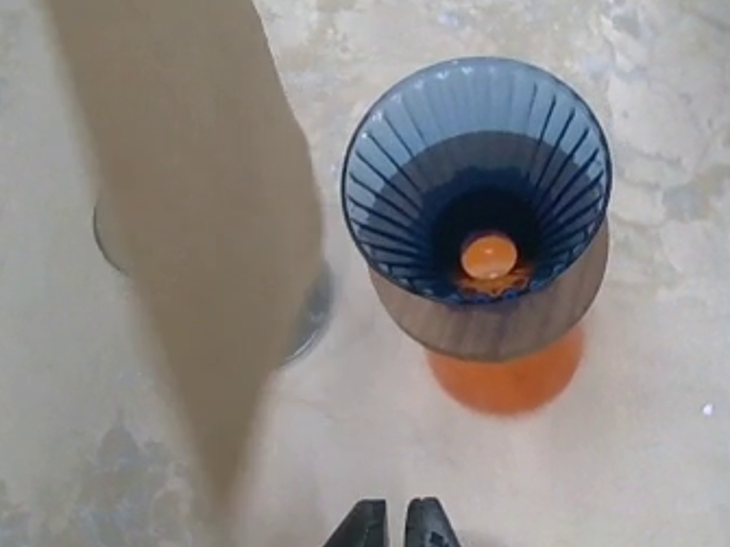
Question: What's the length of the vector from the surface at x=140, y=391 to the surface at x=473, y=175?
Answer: 26.5 cm.

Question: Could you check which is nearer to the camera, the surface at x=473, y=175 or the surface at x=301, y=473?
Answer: The surface at x=473, y=175.

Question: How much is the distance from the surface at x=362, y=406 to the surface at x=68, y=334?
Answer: 19.5 cm.

